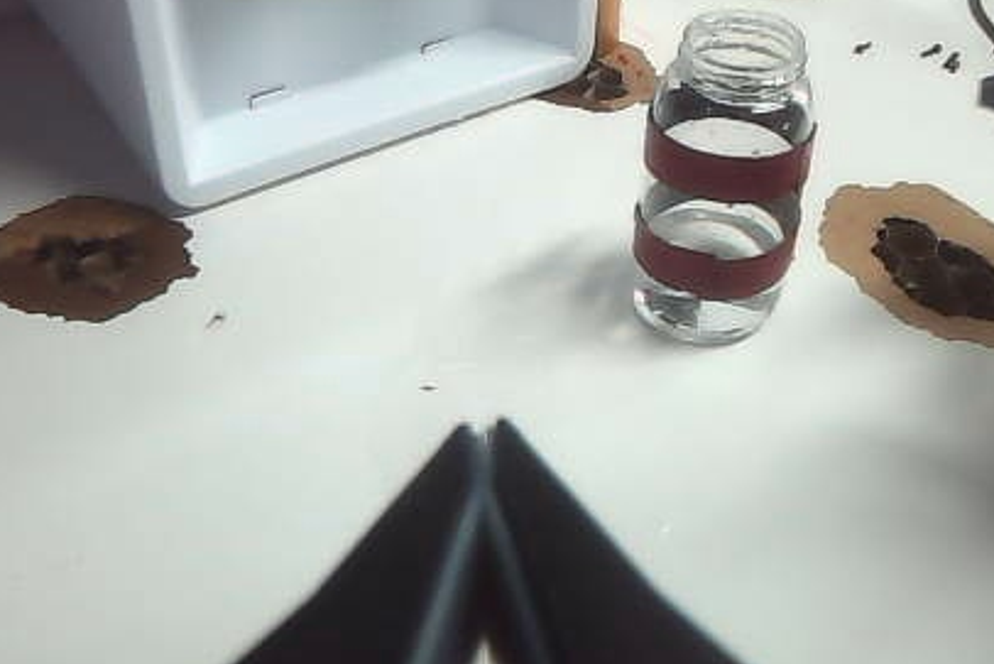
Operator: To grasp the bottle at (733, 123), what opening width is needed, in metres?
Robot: Around 0.058 m, I'd say.
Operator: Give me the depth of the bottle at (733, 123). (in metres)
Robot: The bottle at (733, 123) sits about 0.403 m away.
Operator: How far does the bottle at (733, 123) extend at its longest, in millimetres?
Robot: I make the bottle at (733, 123) about 135 mm.
